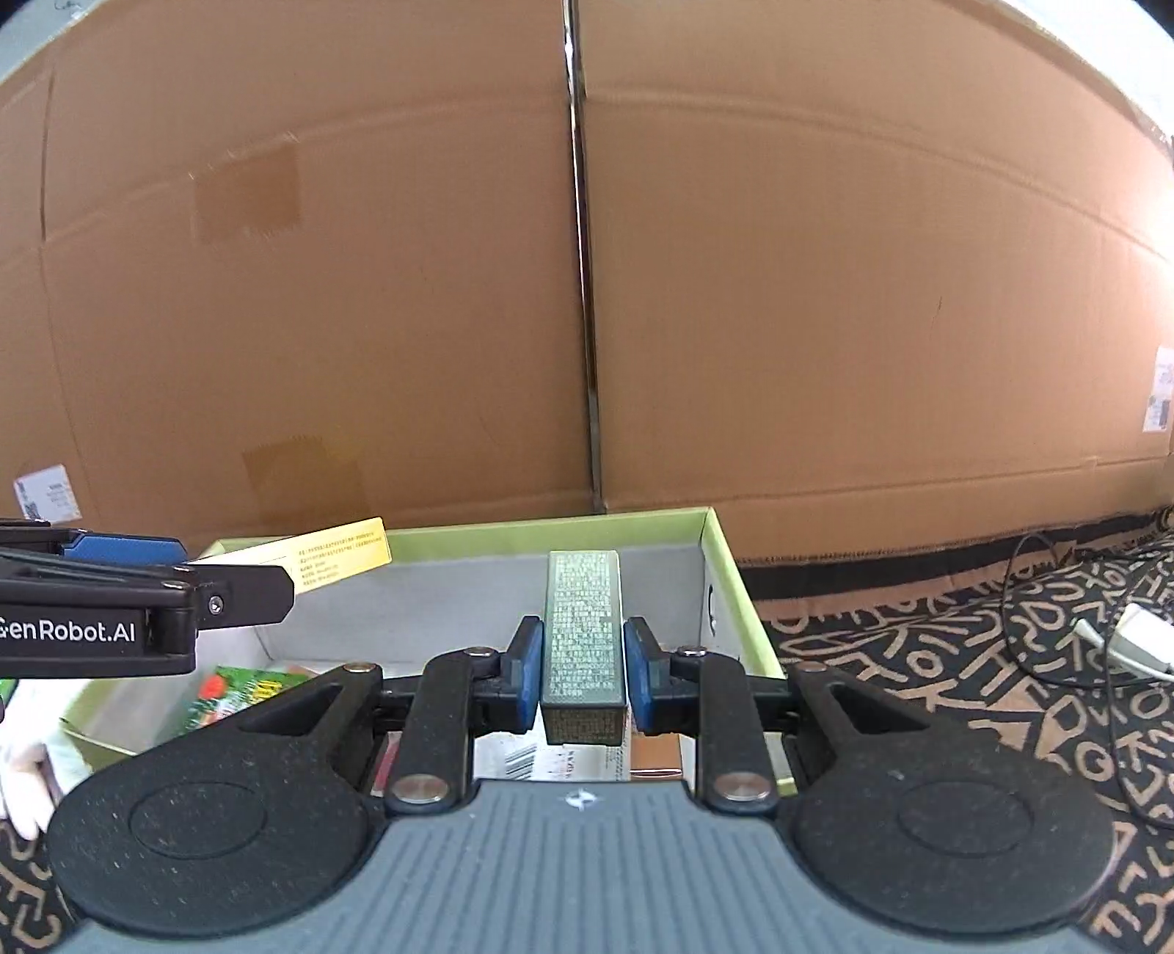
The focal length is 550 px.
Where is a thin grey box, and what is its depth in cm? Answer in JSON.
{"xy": [584, 638], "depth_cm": 12.2}
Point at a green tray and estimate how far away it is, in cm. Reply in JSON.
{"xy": [722, 558], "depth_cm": 22.8}
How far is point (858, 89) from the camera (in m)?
0.219
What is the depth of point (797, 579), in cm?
33.9
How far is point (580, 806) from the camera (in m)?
0.055
